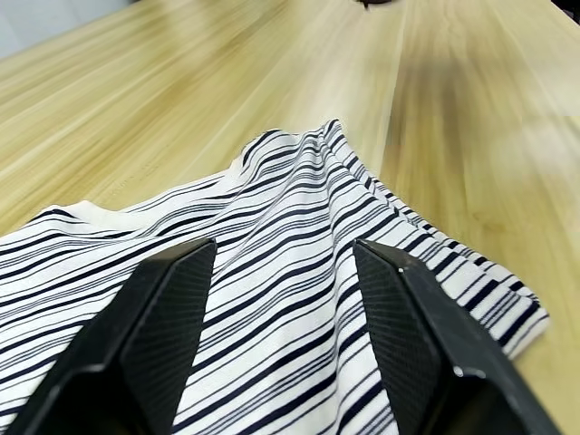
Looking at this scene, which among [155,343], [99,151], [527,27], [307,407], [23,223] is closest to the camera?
[155,343]

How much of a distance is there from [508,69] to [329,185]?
284mm

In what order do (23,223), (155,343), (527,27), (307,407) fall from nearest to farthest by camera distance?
(155,343), (307,407), (23,223), (527,27)

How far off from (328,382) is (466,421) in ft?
0.29

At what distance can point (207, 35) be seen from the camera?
1.762 feet

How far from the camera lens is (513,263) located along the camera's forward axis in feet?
0.51

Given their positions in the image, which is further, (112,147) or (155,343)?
(112,147)

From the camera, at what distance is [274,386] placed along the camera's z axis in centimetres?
12.8

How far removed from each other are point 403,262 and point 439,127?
238 mm

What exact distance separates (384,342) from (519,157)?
229 millimetres

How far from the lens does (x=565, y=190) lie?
189mm

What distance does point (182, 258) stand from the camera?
75 millimetres

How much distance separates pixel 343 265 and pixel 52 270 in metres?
0.20

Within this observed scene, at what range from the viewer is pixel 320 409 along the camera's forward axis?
0.399 feet

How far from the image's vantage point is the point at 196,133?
297 millimetres

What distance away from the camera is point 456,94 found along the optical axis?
28.9cm

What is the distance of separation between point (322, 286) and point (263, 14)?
26.75 inches

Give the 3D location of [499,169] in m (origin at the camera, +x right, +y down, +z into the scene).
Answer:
(0.157, -0.048, 0.209)

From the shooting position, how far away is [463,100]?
27.9 centimetres

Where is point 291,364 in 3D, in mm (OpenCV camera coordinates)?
(-1, 64, 133)

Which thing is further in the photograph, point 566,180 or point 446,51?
point 446,51

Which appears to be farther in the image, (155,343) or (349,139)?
(349,139)

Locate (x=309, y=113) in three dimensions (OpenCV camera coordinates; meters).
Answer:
(0.018, -0.130, 0.297)
